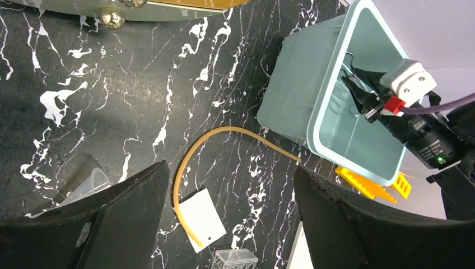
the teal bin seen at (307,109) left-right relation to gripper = right
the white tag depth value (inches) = 15.1
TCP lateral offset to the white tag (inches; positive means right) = -2.2
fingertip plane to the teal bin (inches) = 5.7
